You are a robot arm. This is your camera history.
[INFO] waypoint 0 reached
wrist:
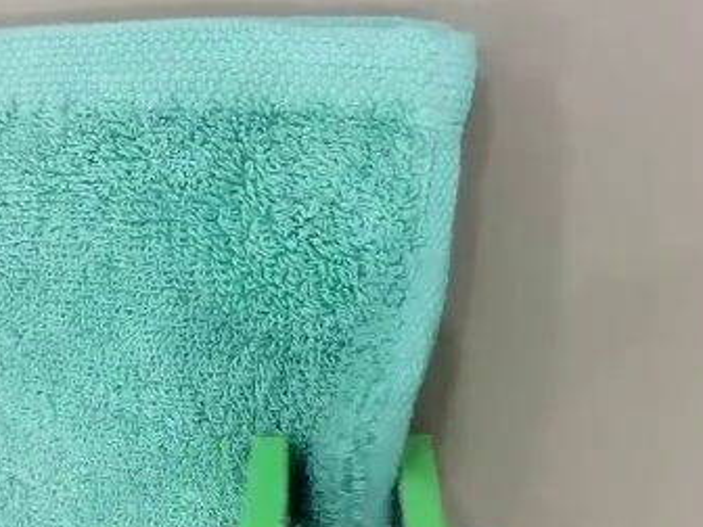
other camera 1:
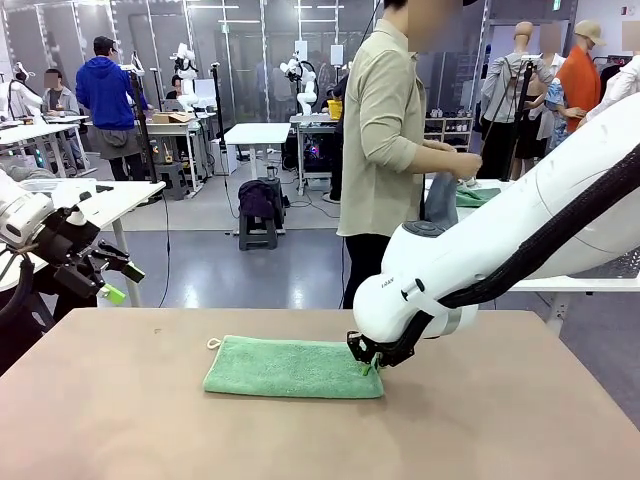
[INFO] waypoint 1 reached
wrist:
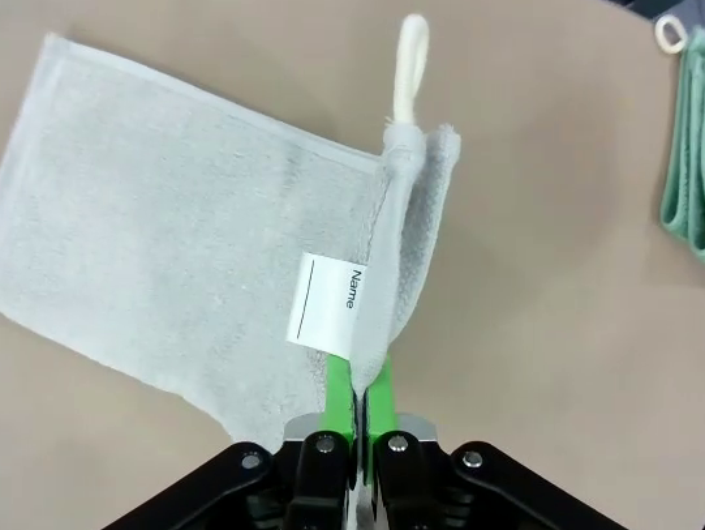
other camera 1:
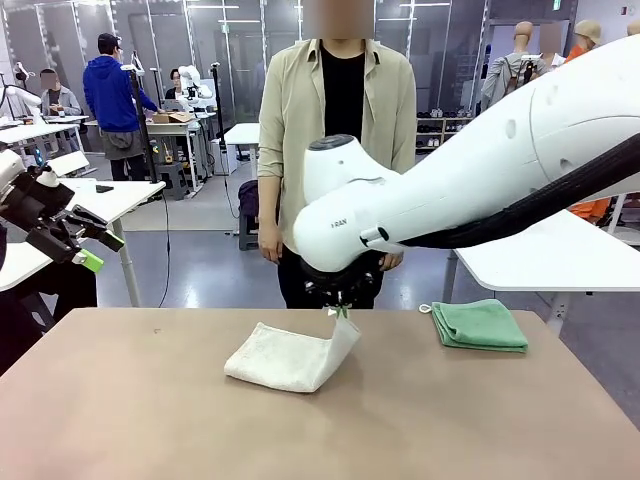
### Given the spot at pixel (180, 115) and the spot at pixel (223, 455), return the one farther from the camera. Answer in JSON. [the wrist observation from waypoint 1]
{"estimate": "spot at pixel (180, 115)"}

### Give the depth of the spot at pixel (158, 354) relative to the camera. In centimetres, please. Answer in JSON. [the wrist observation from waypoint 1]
{"estimate_cm": 27.9}

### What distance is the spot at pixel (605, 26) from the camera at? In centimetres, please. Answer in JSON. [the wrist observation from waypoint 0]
{"estimate_cm": 13.5}

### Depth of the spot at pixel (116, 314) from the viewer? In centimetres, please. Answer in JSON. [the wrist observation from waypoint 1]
{"estimate_cm": 27.0}

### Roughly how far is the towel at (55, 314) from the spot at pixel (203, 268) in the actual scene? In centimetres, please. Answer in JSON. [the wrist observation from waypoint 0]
{"estimate_cm": 3.5}

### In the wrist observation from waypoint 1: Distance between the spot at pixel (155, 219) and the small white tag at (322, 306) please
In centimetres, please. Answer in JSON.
{"estimate_cm": 16.6}

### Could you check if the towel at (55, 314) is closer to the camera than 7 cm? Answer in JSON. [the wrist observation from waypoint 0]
{"estimate": false}

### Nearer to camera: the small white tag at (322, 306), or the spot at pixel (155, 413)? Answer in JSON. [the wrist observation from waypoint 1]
{"estimate": "small white tag at (322, 306)"}

